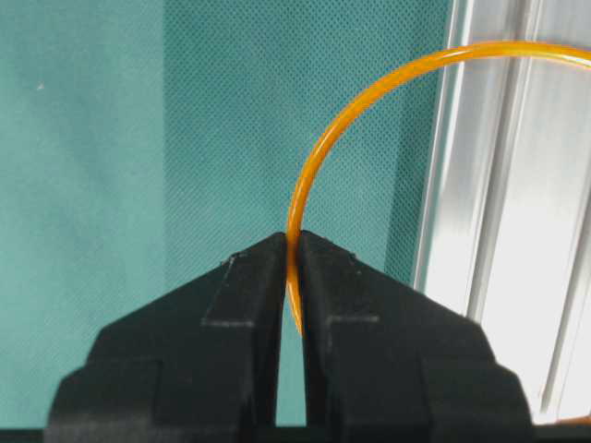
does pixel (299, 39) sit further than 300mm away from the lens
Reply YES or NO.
NO.
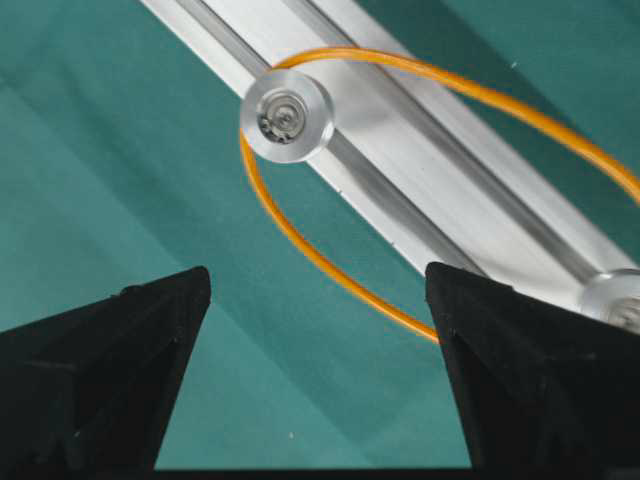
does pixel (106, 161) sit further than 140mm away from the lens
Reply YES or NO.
YES.
